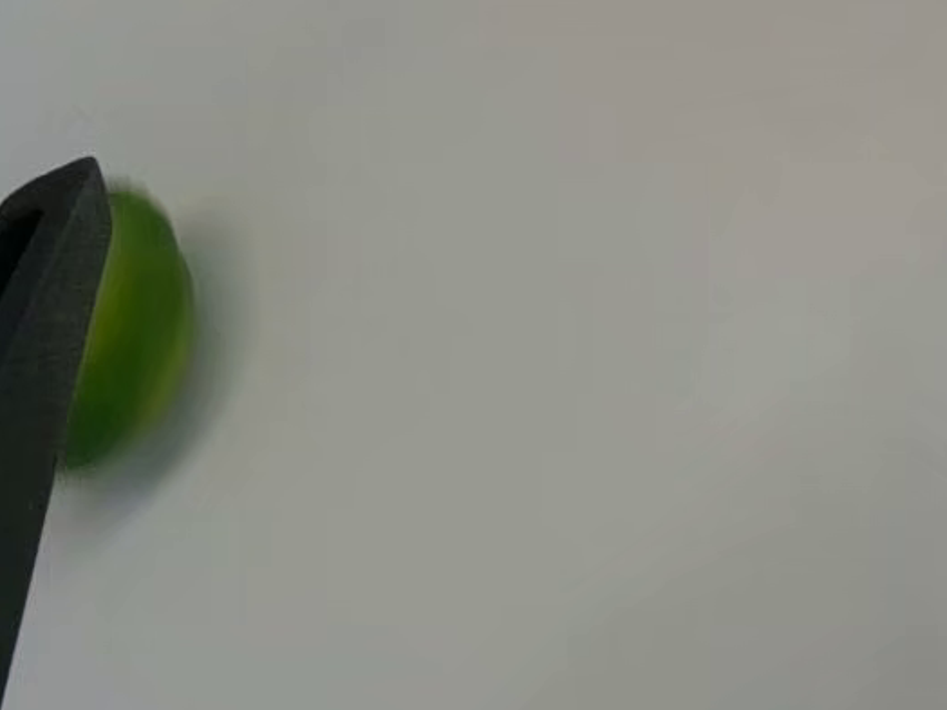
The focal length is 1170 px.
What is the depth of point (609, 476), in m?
0.297
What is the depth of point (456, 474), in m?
0.315
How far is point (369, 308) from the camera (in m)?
0.338
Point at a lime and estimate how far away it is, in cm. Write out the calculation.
Location: (141, 318)
Edge pixels: (118, 449), (160, 211)
Apparent size = sqrt((160 - 118)^2 + (449 - 211)^2) = 242 px
Real size ≈ 6.8 cm
Distance = focal length * real size / apparent size = 1170 * 6.8 / 242 = 32.9 cm
